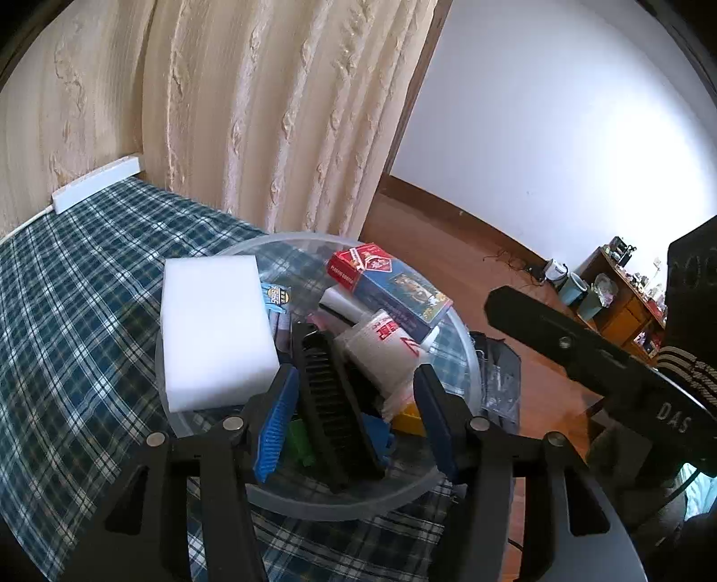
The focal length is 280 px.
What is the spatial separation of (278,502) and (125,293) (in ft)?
0.682

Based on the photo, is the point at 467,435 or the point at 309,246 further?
the point at 309,246

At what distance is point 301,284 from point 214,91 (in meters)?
0.409

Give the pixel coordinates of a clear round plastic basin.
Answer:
[403,493]

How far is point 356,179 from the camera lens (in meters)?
1.172

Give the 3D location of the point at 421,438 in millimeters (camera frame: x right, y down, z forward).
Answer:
(48, 100, 171)

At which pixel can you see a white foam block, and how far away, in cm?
[216, 331], 12.1 cm

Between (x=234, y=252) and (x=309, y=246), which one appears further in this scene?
(x=309, y=246)

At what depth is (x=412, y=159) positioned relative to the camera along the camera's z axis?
7.079ft

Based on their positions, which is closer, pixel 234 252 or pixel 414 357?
pixel 414 357

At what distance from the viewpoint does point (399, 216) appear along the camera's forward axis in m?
2.138

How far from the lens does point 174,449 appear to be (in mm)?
61

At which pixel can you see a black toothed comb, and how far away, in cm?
(334,411), 12.7 cm

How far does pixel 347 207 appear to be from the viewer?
1272 mm

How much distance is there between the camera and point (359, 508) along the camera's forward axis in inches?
4.04

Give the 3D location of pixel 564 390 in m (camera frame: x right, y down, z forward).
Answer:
(1.382, 0.605, 1.323)

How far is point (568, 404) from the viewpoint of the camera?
1253mm

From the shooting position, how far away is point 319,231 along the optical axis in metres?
1.343

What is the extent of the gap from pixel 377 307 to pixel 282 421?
117 millimetres

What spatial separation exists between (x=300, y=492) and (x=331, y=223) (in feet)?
4.347
